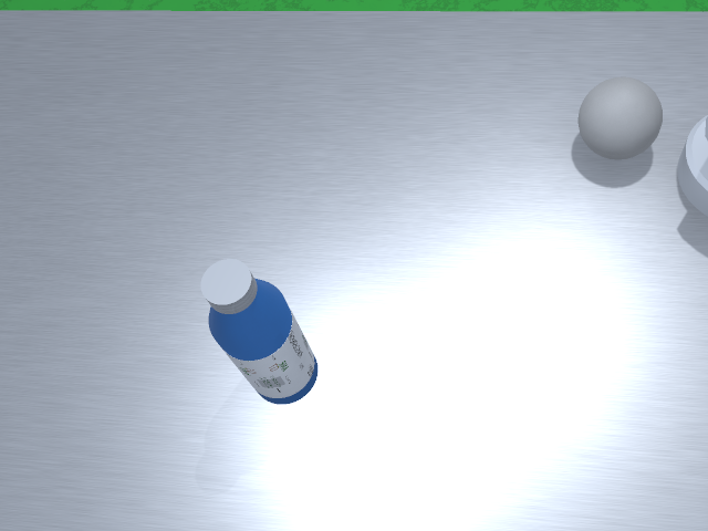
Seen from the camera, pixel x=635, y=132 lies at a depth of 56.6 cm.
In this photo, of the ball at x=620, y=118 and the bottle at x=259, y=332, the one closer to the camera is the bottle.
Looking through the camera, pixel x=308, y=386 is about 55.0 cm away.
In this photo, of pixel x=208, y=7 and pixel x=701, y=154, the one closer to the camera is pixel x=701, y=154.
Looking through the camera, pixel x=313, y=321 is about 58.5 cm away.
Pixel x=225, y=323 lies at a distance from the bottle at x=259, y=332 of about 2.1 cm.
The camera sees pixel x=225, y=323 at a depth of 44.9 cm.
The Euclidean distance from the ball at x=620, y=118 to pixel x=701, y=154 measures 7.2 cm.
